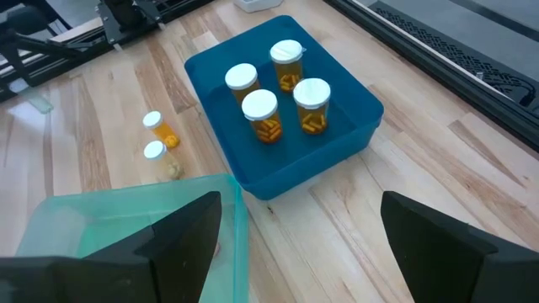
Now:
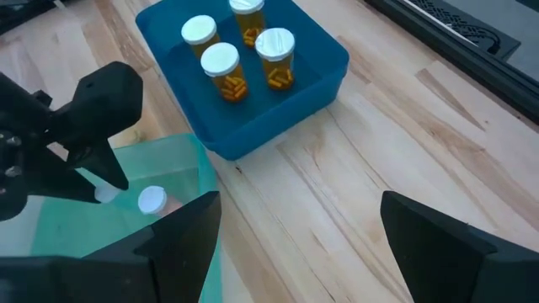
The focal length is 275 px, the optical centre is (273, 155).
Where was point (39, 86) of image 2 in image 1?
[93, 118]
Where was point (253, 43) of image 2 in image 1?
[289, 89]
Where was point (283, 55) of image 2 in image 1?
[319, 104]
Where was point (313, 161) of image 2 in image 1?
[344, 206]
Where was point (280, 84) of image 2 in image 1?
[313, 129]
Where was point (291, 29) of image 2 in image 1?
[328, 79]
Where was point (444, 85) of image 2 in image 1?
[478, 137]
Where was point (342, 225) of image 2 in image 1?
[373, 274]
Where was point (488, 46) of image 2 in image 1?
[523, 95]
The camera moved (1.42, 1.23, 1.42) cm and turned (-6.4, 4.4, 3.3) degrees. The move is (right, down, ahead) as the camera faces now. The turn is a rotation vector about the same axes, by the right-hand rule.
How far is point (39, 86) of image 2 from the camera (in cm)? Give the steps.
Match in image 1: (93, 118)
Lens distortion: small
Corrected for the turn = (93, 118) rotated by (6.4, -4.4, -3.3) degrees = (54, 95)
Disparity in x = 54 - 39 = 15 px
Pixels from centre = 54 - 273 = -219 px
Depth = (focal length * move right - pixels from centre * move ahead) / disparity = (275 * 1.42 - (-219) * 1.42) / 15 = (390.5 - (-310.98)) / 15 = 701.48 / 15 = 46.8 cm
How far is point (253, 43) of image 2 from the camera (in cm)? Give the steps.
Match in image 1: (289, 89)
Lens distortion: small
Corrected for the turn = (289, 89) rotated by (6.4, -4.4, -3.3) degrees = (263, 55)
Disparity in y = 55 - 43 = 12 px
Pixels from centre = 55 - 155 = -100 px
Depth = (focal length * move down - pixels from centre * move ahead) / disparity = (275 * 1.23 - (-100) * 1.42) / 12 = (338.25 - (-142)) / 12 = 480.25 / 12 = 40.0 cm
